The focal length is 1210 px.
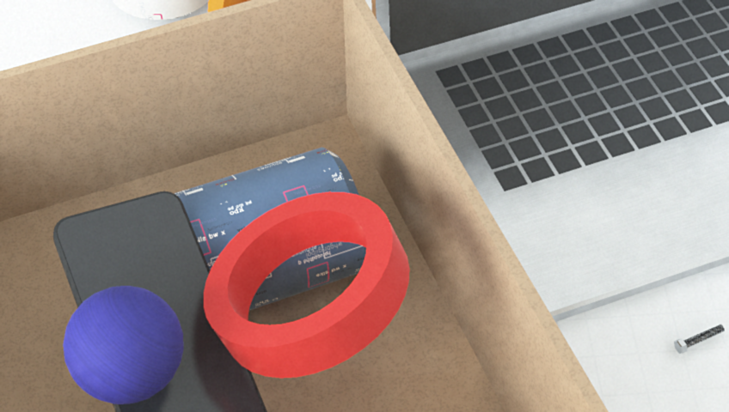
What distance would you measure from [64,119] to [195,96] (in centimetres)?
8.1

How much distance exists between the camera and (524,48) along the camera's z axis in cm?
83.0

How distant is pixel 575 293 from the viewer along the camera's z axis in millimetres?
708

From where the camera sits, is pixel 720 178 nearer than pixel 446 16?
Yes

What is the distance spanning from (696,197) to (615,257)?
0.072m

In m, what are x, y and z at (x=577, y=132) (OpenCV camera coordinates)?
(0.138, -0.048, 0.783)

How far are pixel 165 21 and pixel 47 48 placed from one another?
85 millimetres

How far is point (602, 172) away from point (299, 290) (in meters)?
0.213

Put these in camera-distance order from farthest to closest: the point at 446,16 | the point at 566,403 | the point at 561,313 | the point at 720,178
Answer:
the point at 446,16
the point at 720,178
the point at 561,313
the point at 566,403

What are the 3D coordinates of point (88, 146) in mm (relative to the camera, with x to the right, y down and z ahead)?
(-168, -37, 737)

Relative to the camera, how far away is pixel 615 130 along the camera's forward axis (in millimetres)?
784

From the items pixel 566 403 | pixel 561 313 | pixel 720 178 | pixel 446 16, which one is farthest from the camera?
pixel 446 16

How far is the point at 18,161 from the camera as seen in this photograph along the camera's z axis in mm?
724

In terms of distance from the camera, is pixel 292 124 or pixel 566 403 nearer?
pixel 566 403

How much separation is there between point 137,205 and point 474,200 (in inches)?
7.09

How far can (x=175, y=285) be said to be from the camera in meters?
0.631

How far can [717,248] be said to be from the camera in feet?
2.384

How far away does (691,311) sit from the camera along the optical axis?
714mm

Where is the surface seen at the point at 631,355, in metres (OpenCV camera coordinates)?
(0.154, 0.087, 0.696)

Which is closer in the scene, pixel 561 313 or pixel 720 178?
pixel 561 313

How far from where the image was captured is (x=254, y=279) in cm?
63.6

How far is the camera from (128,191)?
0.770 metres

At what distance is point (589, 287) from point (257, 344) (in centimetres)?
23.1
